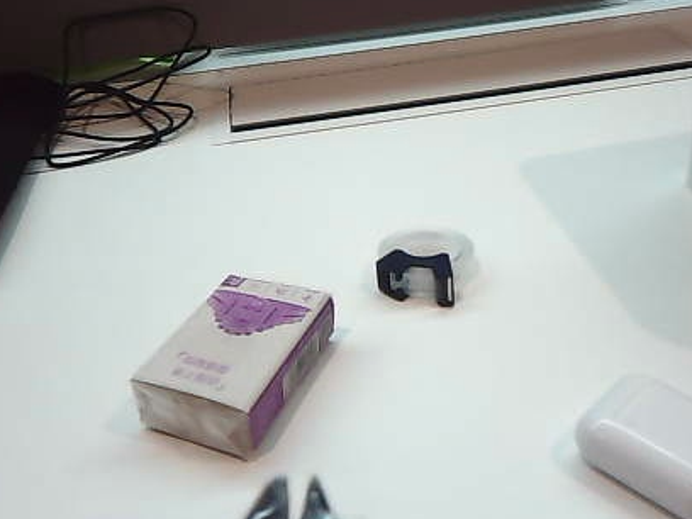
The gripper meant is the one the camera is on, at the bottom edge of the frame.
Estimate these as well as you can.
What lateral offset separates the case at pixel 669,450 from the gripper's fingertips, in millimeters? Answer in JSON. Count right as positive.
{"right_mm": 106}
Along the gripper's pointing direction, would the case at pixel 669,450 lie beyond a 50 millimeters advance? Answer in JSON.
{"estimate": true}
